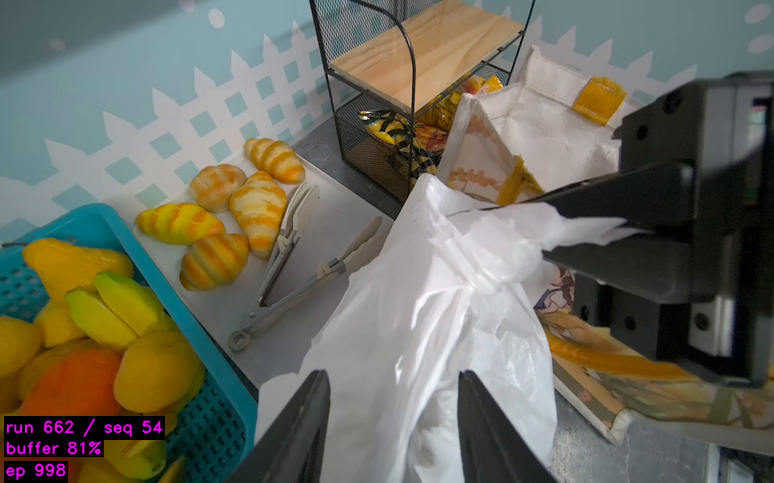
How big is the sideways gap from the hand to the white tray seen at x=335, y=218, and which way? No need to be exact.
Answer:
left: 0.09 m
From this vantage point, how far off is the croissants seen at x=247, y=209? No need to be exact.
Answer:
approx. 0.39 m
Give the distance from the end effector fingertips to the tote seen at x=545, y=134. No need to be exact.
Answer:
approx. 0.33 m
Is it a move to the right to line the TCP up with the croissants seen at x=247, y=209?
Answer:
nope
